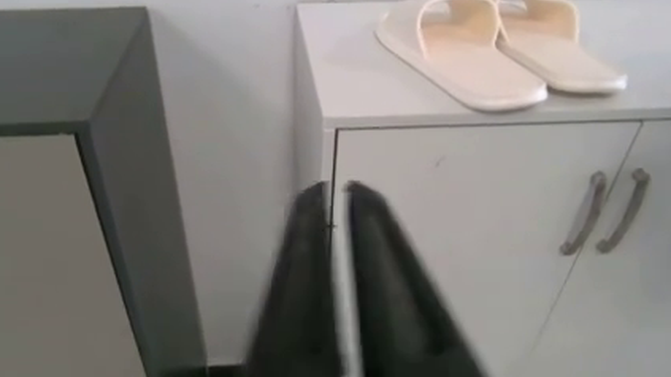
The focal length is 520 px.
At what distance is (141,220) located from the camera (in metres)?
0.399

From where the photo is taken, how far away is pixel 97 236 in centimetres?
32.8

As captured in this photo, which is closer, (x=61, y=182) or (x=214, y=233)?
(x=61, y=182)

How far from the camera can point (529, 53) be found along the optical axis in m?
0.369

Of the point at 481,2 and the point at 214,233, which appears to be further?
the point at 214,233

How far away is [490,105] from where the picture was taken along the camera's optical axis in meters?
0.318

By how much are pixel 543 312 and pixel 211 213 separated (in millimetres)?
370

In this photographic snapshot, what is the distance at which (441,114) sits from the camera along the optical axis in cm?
31.9

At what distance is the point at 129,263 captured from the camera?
354 mm

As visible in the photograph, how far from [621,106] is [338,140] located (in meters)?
0.179

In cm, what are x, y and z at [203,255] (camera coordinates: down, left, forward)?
(8.6, 16.7, 65.4)

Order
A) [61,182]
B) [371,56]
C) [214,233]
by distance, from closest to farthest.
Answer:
[61,182], [371,56], [214,233]

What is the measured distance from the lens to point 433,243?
381 mm

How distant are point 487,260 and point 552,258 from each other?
5.3 cm

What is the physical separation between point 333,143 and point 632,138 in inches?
7.74

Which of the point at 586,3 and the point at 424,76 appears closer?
the point at 424,76

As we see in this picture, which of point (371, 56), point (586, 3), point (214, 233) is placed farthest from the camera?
point (214, 233)

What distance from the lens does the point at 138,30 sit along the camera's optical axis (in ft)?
1.363

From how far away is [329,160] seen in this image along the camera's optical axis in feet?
1.066

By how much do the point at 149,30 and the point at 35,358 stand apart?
296 mm

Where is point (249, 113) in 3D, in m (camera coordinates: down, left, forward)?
(-0.077, 0.089, 0.543)

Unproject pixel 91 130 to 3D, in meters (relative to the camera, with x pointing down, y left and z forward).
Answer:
(-0.033, 0.139, 0.291)

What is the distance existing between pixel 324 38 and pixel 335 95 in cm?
10.1
